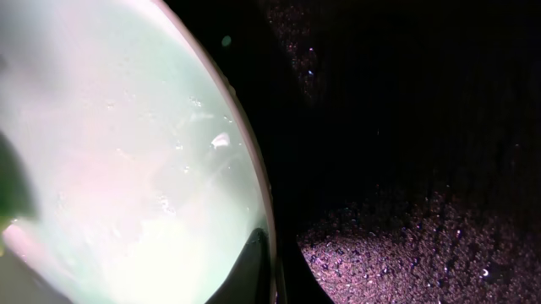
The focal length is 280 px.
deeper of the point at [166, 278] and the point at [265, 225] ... the point at [166, 278]
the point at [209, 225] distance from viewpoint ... 10.1 centimetres
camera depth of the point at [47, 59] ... 10.2 centimetres
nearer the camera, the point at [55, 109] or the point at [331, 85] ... the point at [331, 85]
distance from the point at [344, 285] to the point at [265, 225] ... 4.2 centimetres
